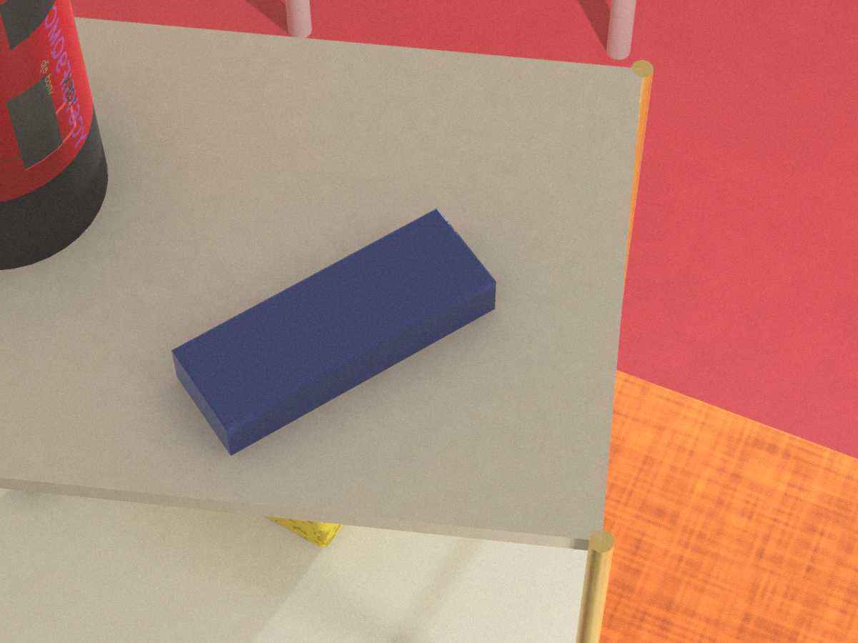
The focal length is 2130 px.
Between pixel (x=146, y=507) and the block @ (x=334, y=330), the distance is 0.23 m.
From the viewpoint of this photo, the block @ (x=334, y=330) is 0.71 m away.
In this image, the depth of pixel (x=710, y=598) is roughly 1.31 m.
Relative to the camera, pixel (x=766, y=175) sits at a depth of 2.42 m.
